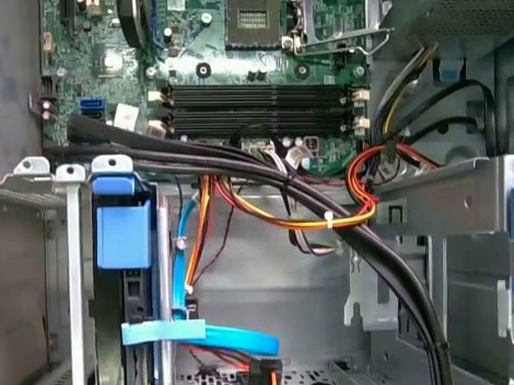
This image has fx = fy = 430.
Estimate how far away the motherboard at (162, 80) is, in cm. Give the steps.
Actual size ≈ 24.1 cm
Opposite edges: (43, 80), (366, 80)
Size in the image = 366 − 43 = 323 px
Distance = focal length × actual size / size in the image = 430 × 24.1 / 323 = 32.1 cm
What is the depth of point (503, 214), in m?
0.187
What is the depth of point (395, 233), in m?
0.288
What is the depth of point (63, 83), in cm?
31.9
